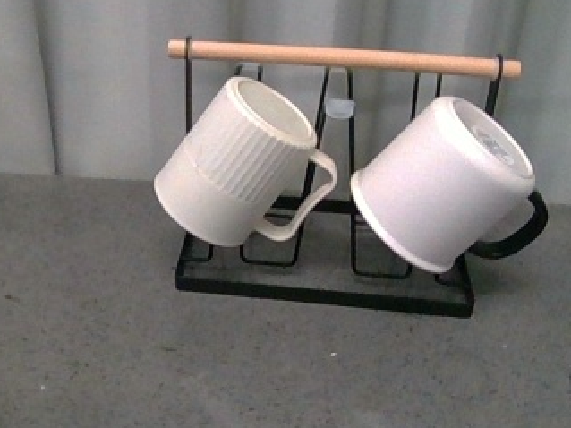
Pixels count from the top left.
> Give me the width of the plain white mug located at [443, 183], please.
0.109 metres.
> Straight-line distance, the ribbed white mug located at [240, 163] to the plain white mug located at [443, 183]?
0.129 metres.
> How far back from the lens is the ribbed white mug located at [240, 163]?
0.472 metres.
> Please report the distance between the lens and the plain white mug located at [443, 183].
0.450 metres.
